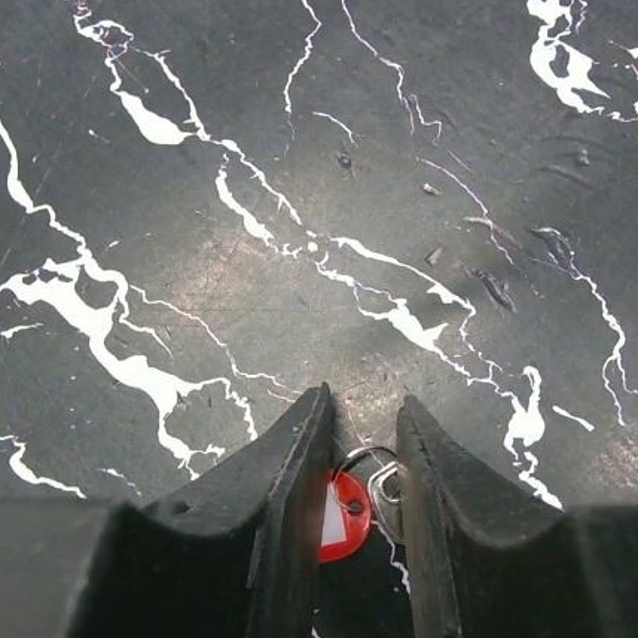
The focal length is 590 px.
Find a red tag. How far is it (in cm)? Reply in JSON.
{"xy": [347, 522], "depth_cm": 14.6}
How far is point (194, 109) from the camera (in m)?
0.176
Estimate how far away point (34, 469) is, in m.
0.154
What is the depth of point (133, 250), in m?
0.167
